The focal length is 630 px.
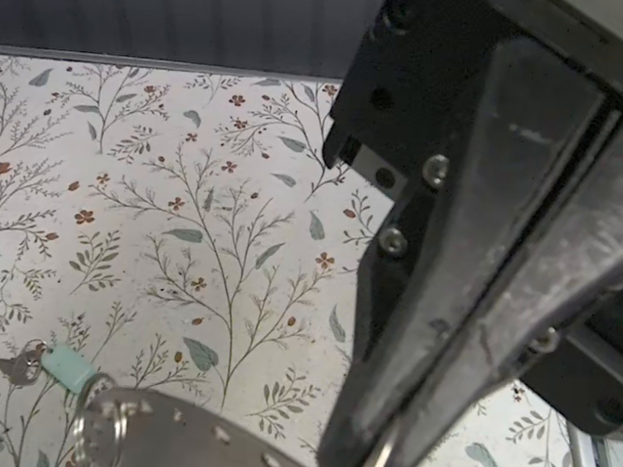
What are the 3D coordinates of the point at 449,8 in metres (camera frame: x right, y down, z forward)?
(0.028, -0.043, 0.133)

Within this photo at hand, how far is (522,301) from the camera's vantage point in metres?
0.101

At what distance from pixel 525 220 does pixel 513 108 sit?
0.020 m

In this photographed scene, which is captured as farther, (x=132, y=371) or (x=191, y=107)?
(x=191, y=107)

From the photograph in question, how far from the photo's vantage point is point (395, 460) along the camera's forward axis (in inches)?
3.59

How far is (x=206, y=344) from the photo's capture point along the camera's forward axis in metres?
0.454

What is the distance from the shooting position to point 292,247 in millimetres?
518

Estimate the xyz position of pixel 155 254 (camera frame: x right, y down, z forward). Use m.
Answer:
(-0.129, 0.017, 0.506)

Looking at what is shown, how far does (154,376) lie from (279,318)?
0.101m

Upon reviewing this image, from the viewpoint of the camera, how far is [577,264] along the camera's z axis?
10.4 cm

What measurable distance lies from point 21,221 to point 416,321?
501 mm

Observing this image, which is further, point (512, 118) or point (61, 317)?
point (61, 317)

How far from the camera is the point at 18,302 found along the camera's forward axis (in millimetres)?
467

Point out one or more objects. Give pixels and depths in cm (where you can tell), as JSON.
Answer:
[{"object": "small split ring", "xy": [95, 433]}, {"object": "mint-tagged key", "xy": [65, 366], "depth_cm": 43.2}]

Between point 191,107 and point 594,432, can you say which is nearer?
point 594,432

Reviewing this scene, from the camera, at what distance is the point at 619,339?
15.1 centimetres

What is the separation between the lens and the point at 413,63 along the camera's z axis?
0.475ft

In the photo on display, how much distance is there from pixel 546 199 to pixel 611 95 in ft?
0.086
